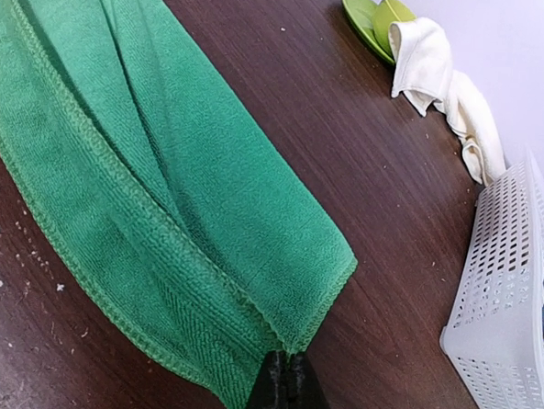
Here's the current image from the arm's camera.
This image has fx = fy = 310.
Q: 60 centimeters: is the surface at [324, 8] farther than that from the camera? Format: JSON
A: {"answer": false}
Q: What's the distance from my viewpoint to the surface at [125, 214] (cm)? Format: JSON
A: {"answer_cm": 13.0}
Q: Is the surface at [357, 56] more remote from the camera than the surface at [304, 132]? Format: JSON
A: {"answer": true}
